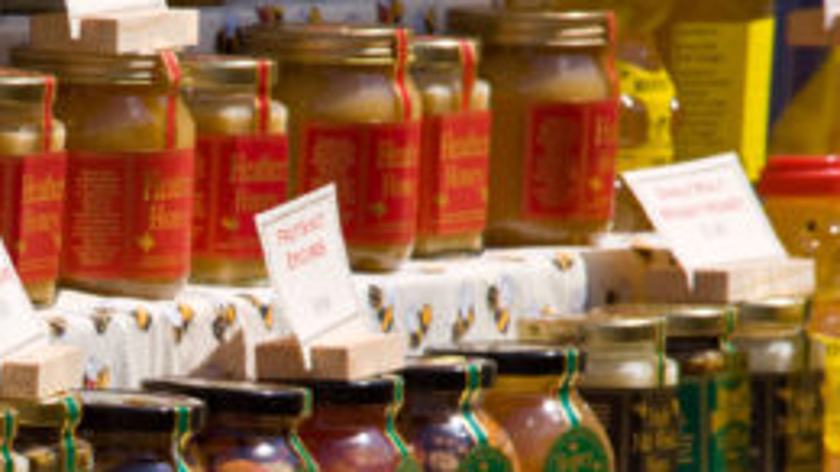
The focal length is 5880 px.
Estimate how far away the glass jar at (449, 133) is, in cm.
604.3
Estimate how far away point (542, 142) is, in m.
6.261
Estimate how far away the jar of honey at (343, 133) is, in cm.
584.4
